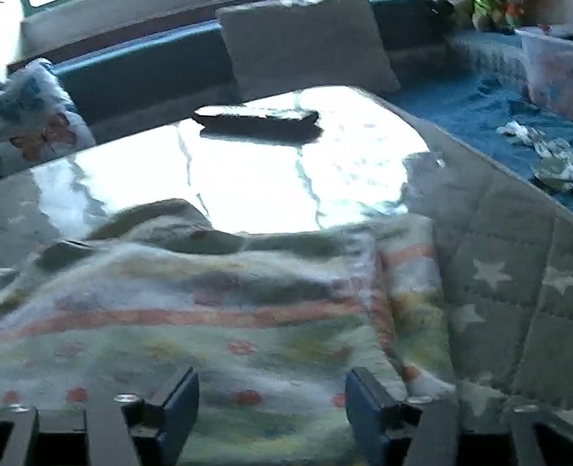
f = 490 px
depth to the point at column 41, row 121 (cm) = 155.4
range to the point at column 481, row 88 (cm) = 158.9
depth to the point at column 532, row 207 (cm) = 29.1
the point at column 50, row 312 distance to camera (cm) = 22.4
distance the point at column 481, row 88 to the point at column 50, row 312 (cm) = 168.8
the point at column 57, row 329 depth value (cm) = 21.1
